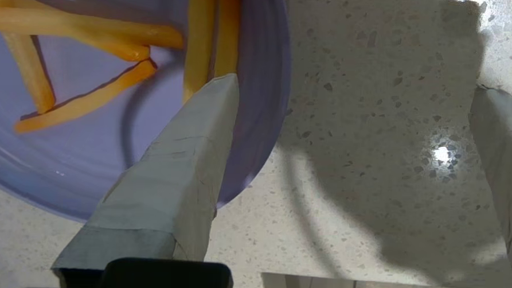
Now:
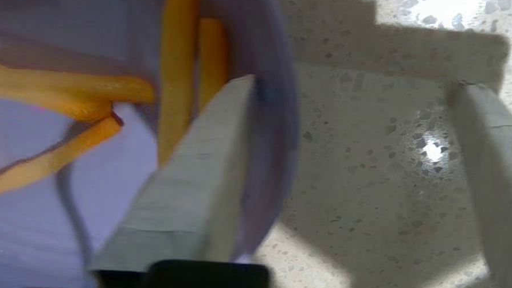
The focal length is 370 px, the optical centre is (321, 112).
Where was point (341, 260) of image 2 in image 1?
[351, 204]
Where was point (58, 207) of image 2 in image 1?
[115, 144]
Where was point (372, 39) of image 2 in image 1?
[385, 2]
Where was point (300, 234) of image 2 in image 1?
[317, 178]
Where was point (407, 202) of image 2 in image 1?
[410, 149]
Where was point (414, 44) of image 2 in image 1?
[418, 7]
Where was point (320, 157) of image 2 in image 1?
[337, 106]
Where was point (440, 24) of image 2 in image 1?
out of view
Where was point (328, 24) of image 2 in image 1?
out of view
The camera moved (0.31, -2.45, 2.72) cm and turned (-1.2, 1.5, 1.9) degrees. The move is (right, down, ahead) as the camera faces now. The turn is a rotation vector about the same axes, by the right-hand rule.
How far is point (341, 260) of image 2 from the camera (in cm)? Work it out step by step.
In image 1: (351, 204)
Lens distortion: small
With the camera's turn undone = (351, 204) rotated by (1.2, -1.5, -1.9) degrees = (344, 195)
Parallax in y = 195 - 260 = -65 px
Pixels from centre = 195 - 112 = 83 px
Depth = (focal length × move down - pixels from centre × move ahead) / parallax = (370 × (-2.45) - 83 × 2.72) / (-65) = (-906.5 - 225.76) / (-65) = -1132.26 / (-65) = 17.4 cm
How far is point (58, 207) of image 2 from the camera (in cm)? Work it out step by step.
In image 1: (115, 144)
Lens distortion: small
With the camera's turn undone = (115, 144) rotated by (1.2, -1.5, -1.9) degrees = (104, 144)
Parallax in y = 144 - 207 = -63 px
Pixels from centre = 144 - 112 = 32 px
Depth = (focal length × move down - pixels from centre × move ahead) / parallax = (370 × (-2.45) - 32 × 2.72) / (-63) = (-906.5 - 87.04) / (-63) = -993.54 / (-63) = 15.8 cm
